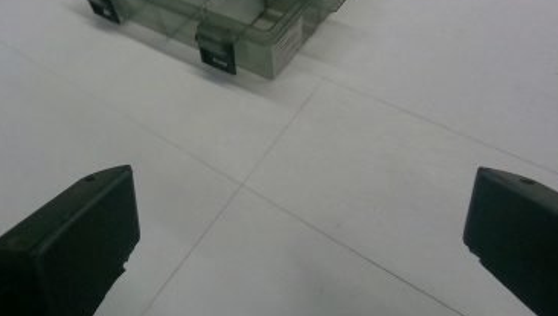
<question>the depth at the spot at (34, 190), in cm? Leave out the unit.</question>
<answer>19.1</answer>
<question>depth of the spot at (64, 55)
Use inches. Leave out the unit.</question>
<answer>9.9</answer>
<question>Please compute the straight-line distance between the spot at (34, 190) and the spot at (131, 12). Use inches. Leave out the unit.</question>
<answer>5.8</answer>
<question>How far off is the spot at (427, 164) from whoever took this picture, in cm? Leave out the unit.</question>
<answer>18.7</answer>
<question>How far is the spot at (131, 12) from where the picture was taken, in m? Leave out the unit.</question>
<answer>0.250</answer>
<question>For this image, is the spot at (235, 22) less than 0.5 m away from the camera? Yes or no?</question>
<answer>yes</answer>
